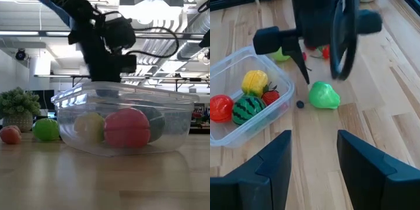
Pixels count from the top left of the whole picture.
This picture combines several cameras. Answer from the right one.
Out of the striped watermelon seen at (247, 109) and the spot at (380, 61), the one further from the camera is the spot at (380, 61).
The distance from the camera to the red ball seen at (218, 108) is 0.327 metres.
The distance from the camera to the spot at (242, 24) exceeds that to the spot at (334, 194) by 0.272 metres.
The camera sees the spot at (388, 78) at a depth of 0.406 metres.
